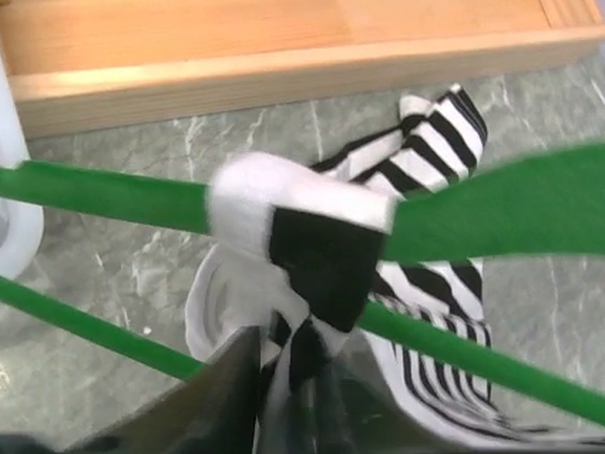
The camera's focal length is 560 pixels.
Which object lies further away from the lens, the point at (165, 399) or the point at (587, 377)?
=> The point at (587, 377).
Range to the point at (385, 90)?
=> 0.505 m.
How far back from the lens is the point at (584, 302)?
=> 0.520 m.
